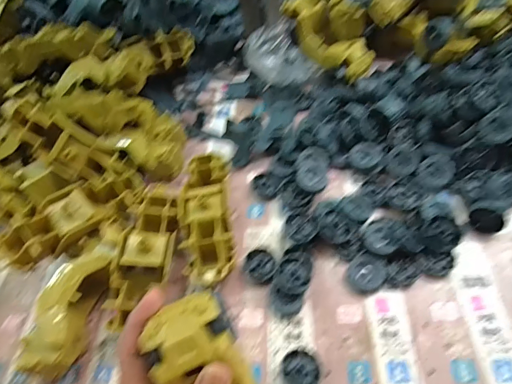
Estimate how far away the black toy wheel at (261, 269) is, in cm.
40.5
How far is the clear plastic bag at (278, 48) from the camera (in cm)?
53.6
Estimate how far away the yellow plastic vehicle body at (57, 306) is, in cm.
38.2
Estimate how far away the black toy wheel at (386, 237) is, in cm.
39.8
